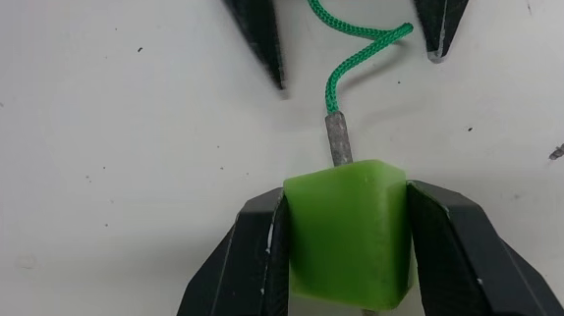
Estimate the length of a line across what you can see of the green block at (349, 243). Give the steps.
Actual size ~ 2.9 cm
Edge pixels: (344, 166), (354, 304)
Apparent size = sqrt((354 - 344)**2 + (304 - 166)**2) = 138 px
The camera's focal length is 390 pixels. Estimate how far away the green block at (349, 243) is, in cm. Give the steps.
Depth = focal length * actual size / apparent size = 390 * 2.9 / 138 = 8.2 cm
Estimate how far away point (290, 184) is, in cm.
9.3
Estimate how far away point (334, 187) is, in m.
0.083
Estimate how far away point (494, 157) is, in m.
0.101
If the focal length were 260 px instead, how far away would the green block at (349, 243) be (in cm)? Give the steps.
Depth = focal length * actual size / apparent size = 260 * 2.9 / 138 = 5.5 cm
